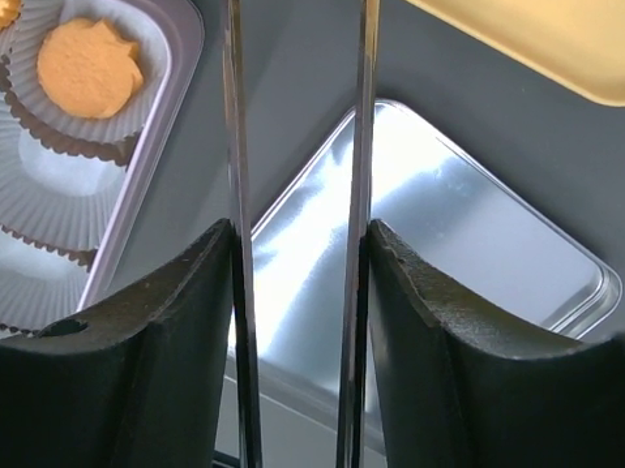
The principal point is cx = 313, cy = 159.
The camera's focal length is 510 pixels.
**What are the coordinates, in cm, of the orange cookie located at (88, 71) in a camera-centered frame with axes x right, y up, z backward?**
(-9.5, 3.7, -21.4)

